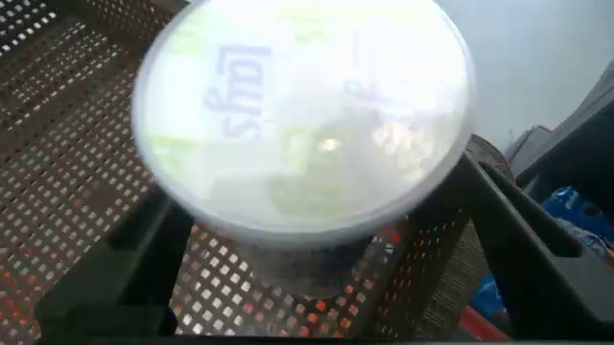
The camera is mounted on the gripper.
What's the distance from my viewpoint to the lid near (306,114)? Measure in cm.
About 6.6 cm
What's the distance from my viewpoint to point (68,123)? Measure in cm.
About 32.0 cm
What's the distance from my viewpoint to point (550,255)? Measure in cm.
About 7.9 cm
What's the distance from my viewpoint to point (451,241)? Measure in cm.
About 20.0 cm
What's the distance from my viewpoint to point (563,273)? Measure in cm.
About 7.4 cm
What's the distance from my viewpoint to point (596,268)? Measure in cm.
About 7.6 cm
